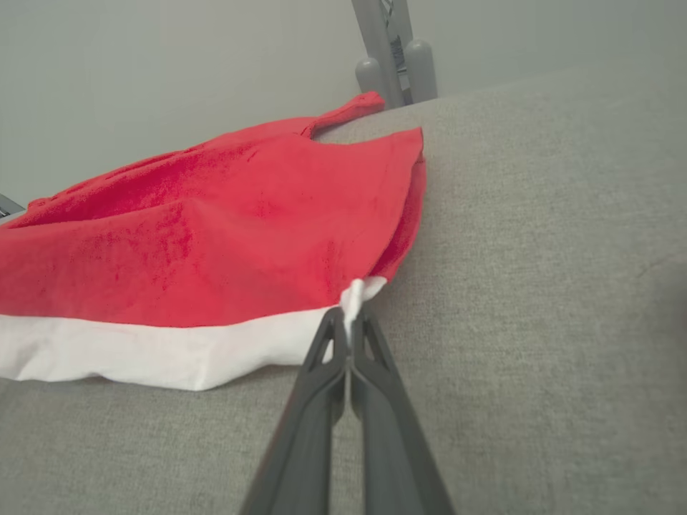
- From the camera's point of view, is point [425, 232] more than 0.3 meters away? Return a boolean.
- False
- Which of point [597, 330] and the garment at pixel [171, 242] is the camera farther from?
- The garment at pixel [171, 242]
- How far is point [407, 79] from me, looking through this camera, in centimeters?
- 56.1 centimeters
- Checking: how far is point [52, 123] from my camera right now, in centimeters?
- 68.4 centimeters
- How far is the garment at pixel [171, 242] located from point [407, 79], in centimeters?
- 49.4 centimeters
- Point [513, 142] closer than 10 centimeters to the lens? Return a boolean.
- False
